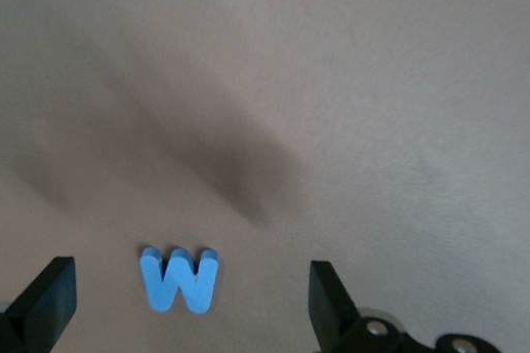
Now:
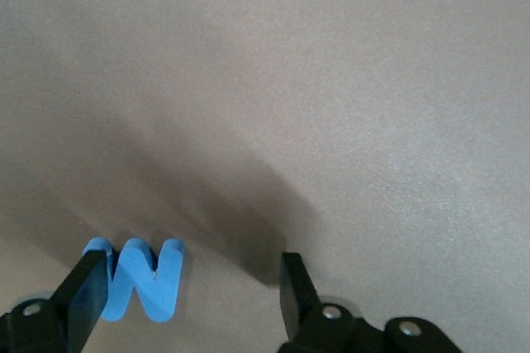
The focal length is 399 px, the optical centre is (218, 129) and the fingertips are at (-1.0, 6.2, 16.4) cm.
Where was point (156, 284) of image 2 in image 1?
[197, 284]
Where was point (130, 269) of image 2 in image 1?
[176, 272]
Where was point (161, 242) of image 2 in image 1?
[200, 252]
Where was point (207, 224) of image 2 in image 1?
[239, 233]
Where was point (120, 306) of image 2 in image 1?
[168, 300]
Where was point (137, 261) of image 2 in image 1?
[182, 266]
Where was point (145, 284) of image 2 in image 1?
[187, 284]
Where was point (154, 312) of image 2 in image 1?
[194, 306]
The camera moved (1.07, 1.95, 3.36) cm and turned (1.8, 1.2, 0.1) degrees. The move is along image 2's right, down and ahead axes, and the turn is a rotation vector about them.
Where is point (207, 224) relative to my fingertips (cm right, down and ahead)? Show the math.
Same point in image 1: (239, 233)
Lens distortion: small
Without the rotation = (239, 233) rotated by (-1.8, -1.2, -0.1) degrees = (231, 246)
Parallax in x = 231 − 207 = 24 px
Pixels from centre = 231 − 218 = 13 px
Depth = (focal length × move right − pixels from centre × move ahead) ÷ parallax = (399 × 1.07 − 13 × 3.36) ÷ 24 = (426.93 − 43.68) ÷ 24 = 383.25 ÷ 24 = 16.0 cm
Right of the camera = (x − centre x) × depth ÷ focal length = (207 − 218) × 16.0 ÷ 399 = -0.4 cm
Down from the camera = (y − centre y) × depth ÷ focal length = (224 − 129) × 16.0 ÷ 399 = 3.8 cm
Offset = (right, down, depth) − fingertips = (-0.4, 3.8, 16.0) − (-1.0, 6.2, 16.4) = (0.6, -2.4, -0.4) cm
Would closing now pinch that exact spot? no
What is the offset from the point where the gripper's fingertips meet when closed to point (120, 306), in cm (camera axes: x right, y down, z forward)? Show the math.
Same point in image 1: (168, 300)
Lens distortion: small
Without the rotation = (168, 300) rotated by (-1.8, -1.2, -0.1) degrees = (159, 316)
Parallax in x = 159 − 120 = 39 px
Pixels from centre = 159 − 218 = -59 px
Depth = (focal length × move right − pixels from centre × move ahead) ÷ parallax = (399 × 1.07 − (-59) × 3.36) ÷ 39 = (426.93 − (-198.24)) ÷ 39 = 625.17 ÷ 39 = 16.0 cm
Right of the camera = (x − centre x) × depth ÷ focal length = (120 − 218) × 16.0 ÷ 399 = -3.9 cm
Down from the camera = (y − centre y) × depth ÷ focal length = (306 − 129) × 16.0 ÷ 399 = 7.1 cm
Offset = (right, down, depth) − fingertips = (-3.9, 7.1, 16.0) − (-1.0, 6.2, 16.4) = (-2.9, 0.9, -0.4) cm
Would closing now pinch that exact spot? maybe
